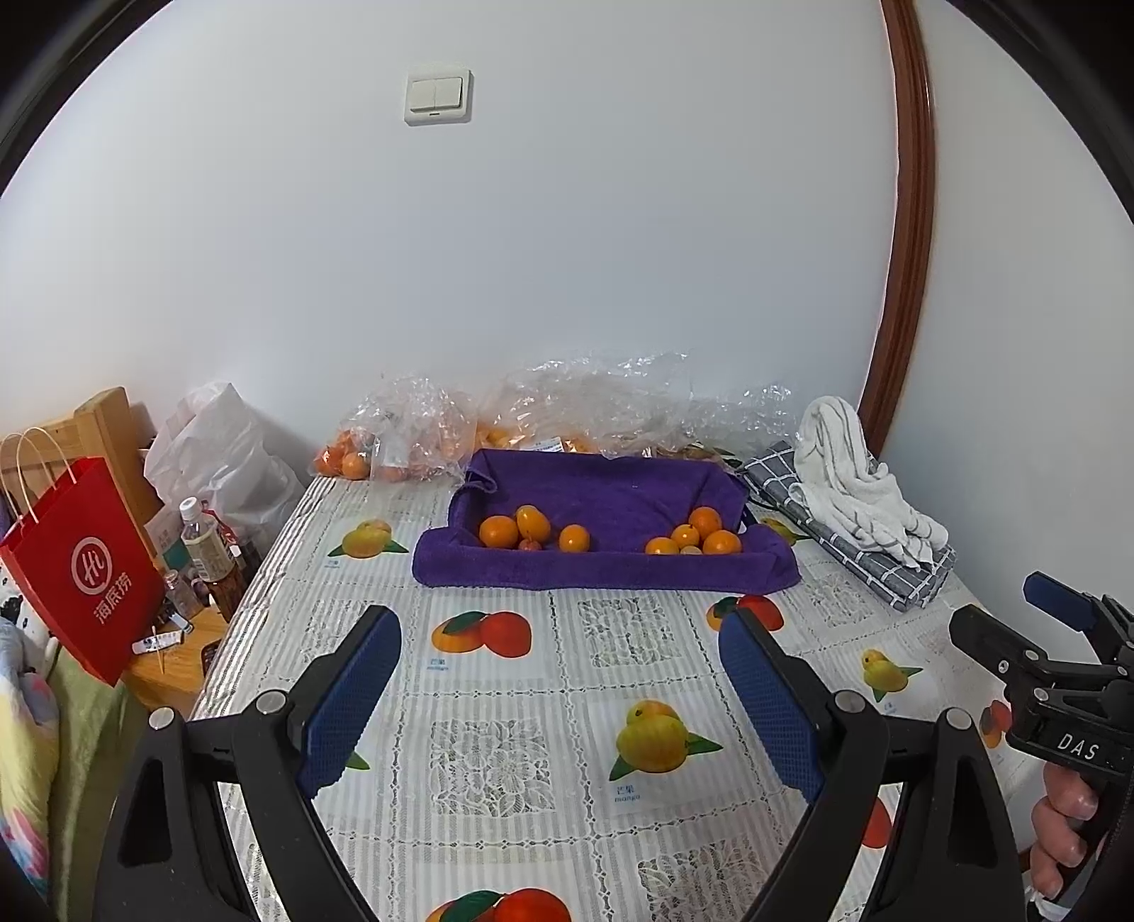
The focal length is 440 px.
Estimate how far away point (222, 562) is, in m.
0.45
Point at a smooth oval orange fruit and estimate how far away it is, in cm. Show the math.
Location: (533, 526)
Edge pixels: (516, 509), (546, 540)
Span in pixels = √((546 - 516)² + (540 - 509)²) = 43 px
Real span ≈ 4.3 cm
Distance from the camera = focal length · real span / span in pixels = 440 · 4.3 / 43 = 44.0 cm
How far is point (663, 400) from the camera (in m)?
0.61
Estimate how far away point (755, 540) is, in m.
0.45
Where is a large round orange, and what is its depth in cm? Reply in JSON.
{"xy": [497, 530], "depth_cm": 42.9}
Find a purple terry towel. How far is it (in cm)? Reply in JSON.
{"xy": [628, 501], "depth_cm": 53.9}
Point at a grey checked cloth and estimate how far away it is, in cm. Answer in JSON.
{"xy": [904, 587], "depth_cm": 37.7}
